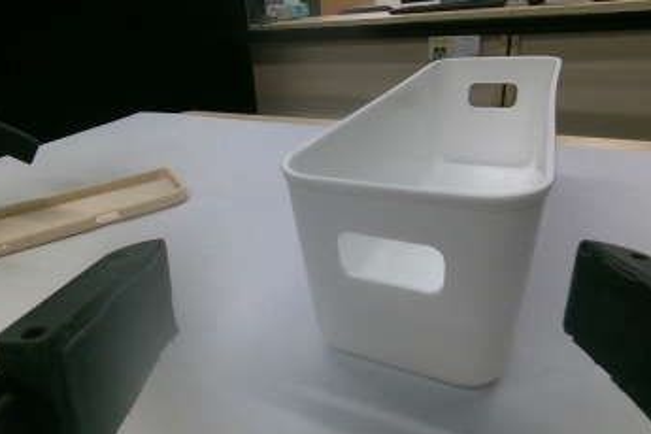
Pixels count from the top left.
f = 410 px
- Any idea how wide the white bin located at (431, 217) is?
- 3.4 in
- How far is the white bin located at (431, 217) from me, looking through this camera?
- 5.2 in
